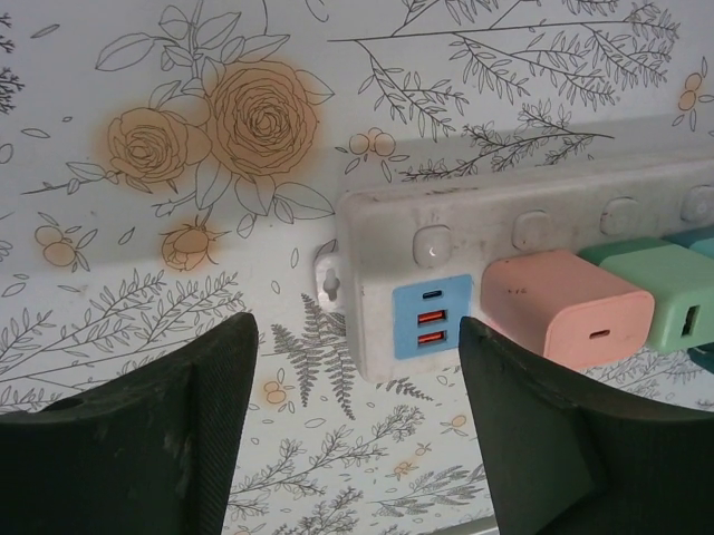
Operator: Checking: how far is the power strip seen at [502, 201] from pixel [273, 60]?
Robot: 9.8 centimeters
Operator: For this image, is the power strip seen at [502, 201] less than 8 centimeters away from the camera?
Robot: no
Operator: Is pixel [74, 298] farther from the camera than pixel [20, 86]?
Robot: yes
Operator: Which is closer: pixel [348, 505], pixel [339, 256]?
Robot: pixel [339, 256]
Operator: Is the separation between pixel [297, 167] and the camera under 13 centimeters?
Robot: no
Operator: Along the viewing direction, how far away is pixel [273, 60]?
Robot: 15.5 centimeters
